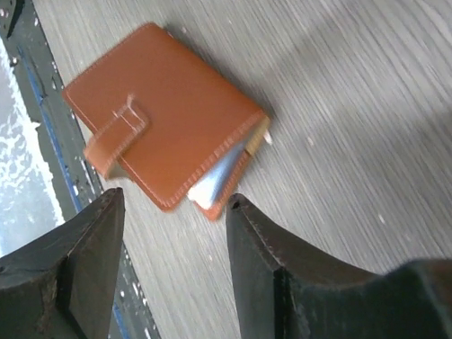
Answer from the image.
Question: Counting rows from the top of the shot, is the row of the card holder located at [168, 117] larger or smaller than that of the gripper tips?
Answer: Smaller.

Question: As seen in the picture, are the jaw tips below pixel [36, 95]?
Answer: Yes.

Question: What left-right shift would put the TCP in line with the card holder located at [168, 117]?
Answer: 0.3 cm left.

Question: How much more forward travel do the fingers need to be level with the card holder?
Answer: 6.2 cm.

